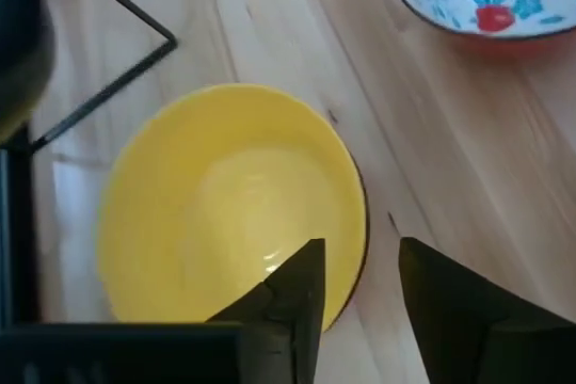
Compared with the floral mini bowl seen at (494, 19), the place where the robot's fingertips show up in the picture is lower.
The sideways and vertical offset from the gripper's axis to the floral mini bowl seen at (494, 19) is 7.4 cm to the right and 8.1 cm up.
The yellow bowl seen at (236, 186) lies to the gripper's left.
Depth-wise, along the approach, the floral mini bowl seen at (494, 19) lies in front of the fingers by 10.4 cm.
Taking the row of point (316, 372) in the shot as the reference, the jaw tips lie above it.
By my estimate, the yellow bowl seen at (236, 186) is 18.6 cm from the camera.
